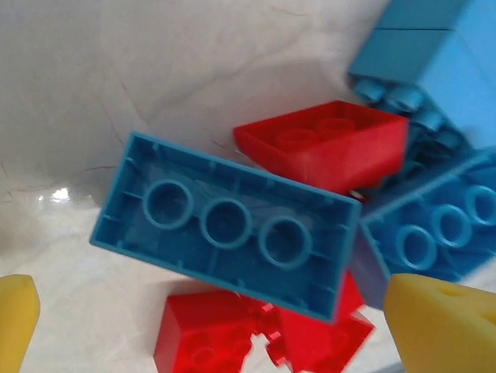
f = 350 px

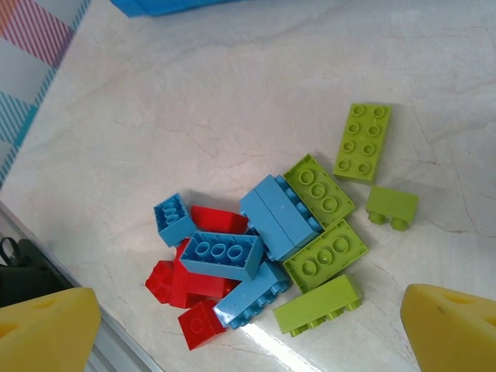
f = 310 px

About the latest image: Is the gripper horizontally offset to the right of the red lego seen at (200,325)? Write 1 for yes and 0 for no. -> 1
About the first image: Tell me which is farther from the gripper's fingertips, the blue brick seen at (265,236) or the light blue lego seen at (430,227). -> The light blue lego.
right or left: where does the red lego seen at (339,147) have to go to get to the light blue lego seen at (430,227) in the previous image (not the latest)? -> Right.
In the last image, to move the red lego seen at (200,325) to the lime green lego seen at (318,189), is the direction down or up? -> Up.
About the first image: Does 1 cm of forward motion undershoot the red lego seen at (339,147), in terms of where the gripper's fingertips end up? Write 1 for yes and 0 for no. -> 1
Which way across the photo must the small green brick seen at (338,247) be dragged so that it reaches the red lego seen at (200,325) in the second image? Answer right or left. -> Left.
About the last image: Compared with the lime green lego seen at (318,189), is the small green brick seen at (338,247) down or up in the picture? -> Down.
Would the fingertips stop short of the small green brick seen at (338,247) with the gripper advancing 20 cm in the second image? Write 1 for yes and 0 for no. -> 0
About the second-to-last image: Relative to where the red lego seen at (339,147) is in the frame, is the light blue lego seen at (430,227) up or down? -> Down.
